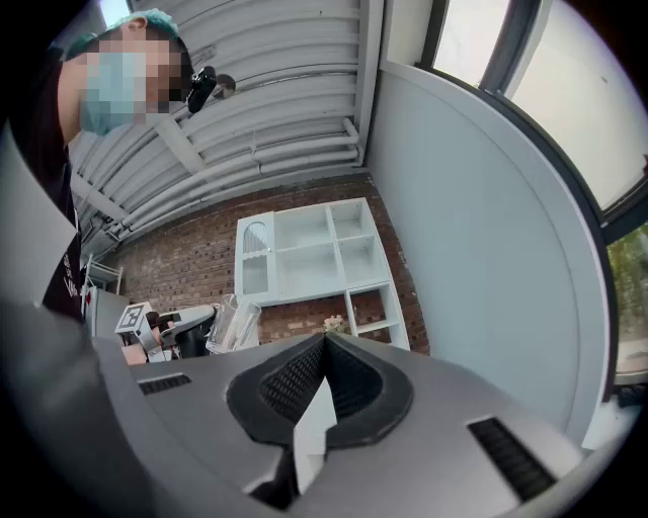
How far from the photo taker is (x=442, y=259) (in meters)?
0.833

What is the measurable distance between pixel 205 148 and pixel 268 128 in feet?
2.571

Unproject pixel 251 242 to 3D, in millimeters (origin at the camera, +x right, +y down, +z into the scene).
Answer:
(-528, -111, 1033)

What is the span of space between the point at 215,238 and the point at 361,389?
73.43 inches

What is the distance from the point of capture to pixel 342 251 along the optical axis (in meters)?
1.204

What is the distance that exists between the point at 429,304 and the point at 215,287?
186.3 cm

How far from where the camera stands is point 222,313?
24.1 cm

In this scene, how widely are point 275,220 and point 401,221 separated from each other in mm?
1055

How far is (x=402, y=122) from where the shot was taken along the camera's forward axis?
2.736ft

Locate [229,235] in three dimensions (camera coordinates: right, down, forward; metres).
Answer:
(-1.008, -0.238, 1.449)

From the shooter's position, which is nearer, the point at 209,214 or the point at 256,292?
the point at 256,292

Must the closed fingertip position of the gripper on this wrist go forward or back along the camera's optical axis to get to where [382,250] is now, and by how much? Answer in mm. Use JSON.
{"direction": "forward", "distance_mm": 868}

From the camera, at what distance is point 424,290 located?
3.471 feet

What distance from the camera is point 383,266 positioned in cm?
96.8

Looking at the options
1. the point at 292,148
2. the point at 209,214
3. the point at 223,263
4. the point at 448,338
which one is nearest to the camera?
the point at 448,338

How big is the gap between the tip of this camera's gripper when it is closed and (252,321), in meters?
0.212

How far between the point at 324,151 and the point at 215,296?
178.8 centimetres

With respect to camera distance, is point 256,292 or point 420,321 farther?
point 420,321

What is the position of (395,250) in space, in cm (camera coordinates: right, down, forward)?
(63.2, -6.7, 130.7)

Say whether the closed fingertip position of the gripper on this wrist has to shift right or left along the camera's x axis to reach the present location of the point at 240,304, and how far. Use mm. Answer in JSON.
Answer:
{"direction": "left", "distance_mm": 154}

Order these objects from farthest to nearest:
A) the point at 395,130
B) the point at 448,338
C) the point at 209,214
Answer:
the point at 209,214 → the point at 395,130 → the point at 448,338

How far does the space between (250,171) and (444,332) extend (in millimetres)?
2178

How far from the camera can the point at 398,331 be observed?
0.847 meters

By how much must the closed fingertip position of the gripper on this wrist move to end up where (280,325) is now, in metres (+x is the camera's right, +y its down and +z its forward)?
(-0.345, 0.486, 1.031)

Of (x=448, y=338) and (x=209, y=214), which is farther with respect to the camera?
(x=209, y=214)

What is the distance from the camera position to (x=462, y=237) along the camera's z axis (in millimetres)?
654

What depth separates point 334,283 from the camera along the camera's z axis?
116.3cm
